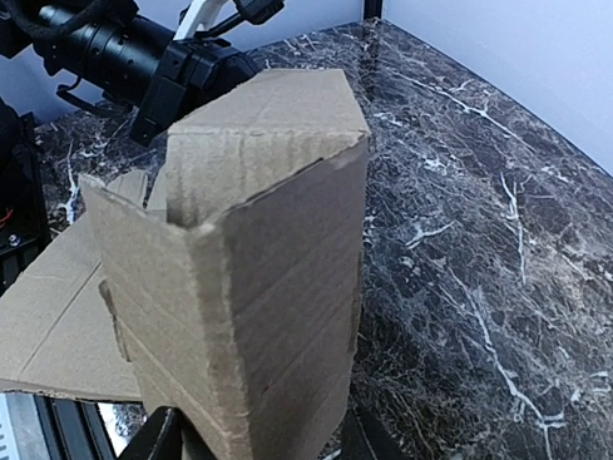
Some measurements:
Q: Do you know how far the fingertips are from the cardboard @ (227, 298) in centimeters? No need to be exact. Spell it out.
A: five centimetres
